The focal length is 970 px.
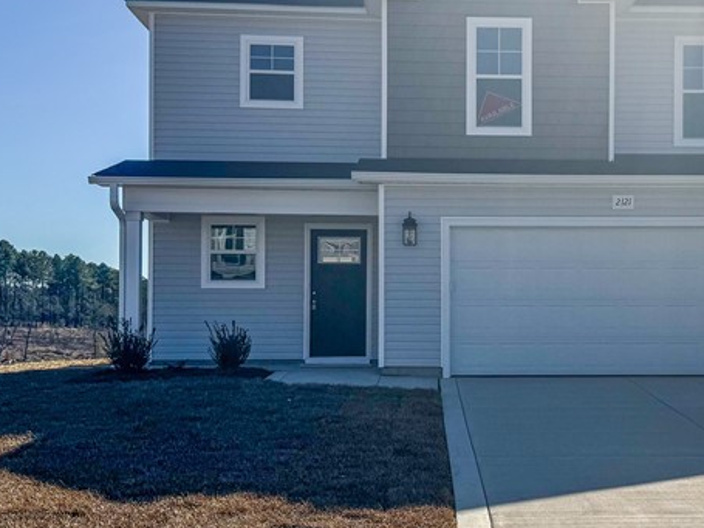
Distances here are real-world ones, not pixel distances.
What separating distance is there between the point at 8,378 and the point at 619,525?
10.2 metres

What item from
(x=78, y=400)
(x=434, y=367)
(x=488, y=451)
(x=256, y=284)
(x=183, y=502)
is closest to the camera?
(x=183, y=502)

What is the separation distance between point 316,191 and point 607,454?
7.47 m

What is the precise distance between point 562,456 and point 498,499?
1584 mm

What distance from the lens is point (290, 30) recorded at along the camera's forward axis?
16151 millimetres

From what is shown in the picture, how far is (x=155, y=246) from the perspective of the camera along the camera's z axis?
1626 centimetres

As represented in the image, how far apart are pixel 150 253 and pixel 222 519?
10.3 m

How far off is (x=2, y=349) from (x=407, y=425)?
3620 centimetres

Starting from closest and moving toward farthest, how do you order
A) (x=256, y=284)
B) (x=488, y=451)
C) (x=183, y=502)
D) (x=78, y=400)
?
(x=183, y=502), (x=488, y=451), (x=78, y=400), (x=256, y=284)

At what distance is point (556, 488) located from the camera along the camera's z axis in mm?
7248

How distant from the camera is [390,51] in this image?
14658 millimetres

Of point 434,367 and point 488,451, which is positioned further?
point 434,367

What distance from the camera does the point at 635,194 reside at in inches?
526

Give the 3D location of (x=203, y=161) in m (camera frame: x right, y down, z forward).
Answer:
(-2.30, -1.62, 15.99)

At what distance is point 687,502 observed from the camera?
672 centimetres

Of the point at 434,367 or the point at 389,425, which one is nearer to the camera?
the point at 389,425

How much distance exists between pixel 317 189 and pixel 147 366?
11.7 feet

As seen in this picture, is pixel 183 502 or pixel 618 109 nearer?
pixel 183 502

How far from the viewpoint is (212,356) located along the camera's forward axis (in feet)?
52.2

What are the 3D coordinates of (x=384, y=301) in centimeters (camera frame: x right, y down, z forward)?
(48, 52, 1373)

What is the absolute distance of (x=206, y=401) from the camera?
1080 cm

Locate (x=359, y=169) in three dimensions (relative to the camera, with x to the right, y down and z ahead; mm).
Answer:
(142, -1321, 13752)

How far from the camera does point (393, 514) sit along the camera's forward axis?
646cm
